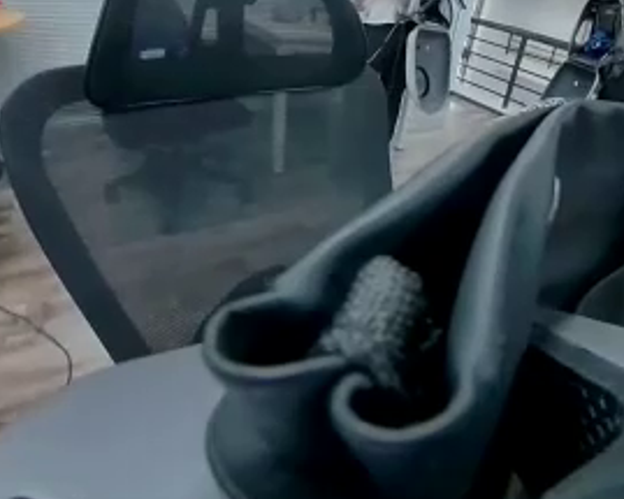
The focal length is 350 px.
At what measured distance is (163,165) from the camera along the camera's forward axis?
0.41 meters

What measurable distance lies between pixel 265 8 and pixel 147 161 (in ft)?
0.77

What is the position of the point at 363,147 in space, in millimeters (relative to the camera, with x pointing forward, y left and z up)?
(565, -79, 165)

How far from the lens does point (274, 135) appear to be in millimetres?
481

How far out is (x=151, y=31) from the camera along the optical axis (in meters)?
0.33

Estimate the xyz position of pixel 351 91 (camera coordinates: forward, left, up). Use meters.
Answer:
(0.531, -0.053, 0.250)

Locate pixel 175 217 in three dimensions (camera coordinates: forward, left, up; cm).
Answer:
(42.9, 15.8, 3.1)

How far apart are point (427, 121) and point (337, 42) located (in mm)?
2719

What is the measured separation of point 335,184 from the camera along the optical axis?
0.55 m

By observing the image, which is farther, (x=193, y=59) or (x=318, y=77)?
(x=318, y=77)

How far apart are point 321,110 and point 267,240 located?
20.4 cm

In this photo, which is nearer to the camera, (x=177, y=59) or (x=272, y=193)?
(x=177, y=59)

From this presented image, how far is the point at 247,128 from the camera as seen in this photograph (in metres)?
0.46

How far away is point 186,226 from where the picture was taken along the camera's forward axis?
1.436 feet

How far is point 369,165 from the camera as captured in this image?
0.58 metres

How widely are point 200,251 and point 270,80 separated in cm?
23.3

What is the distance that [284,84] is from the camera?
1.509ft

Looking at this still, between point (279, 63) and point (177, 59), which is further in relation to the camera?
point (279, 63)

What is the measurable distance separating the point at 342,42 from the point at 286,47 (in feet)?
0.28

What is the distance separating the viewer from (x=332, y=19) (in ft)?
1.42

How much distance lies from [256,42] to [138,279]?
0.31 metres
